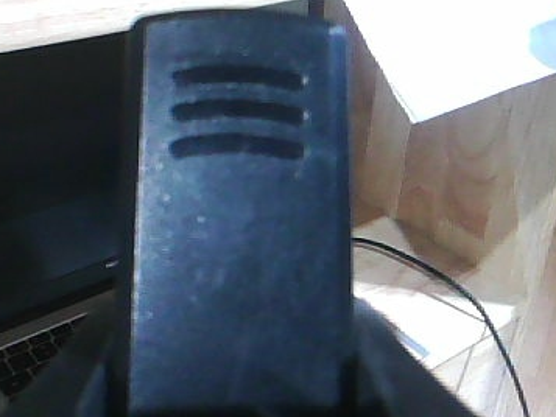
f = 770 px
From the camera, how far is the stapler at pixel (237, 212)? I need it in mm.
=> approximately 92 mm
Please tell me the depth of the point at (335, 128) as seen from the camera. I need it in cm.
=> approximately 9.9 cm
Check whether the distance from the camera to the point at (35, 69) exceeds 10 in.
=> yes
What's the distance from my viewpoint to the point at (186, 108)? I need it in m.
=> approximately 0.093 m
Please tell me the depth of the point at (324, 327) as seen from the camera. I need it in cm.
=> approximately 9.2 cm
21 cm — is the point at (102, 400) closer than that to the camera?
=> yes
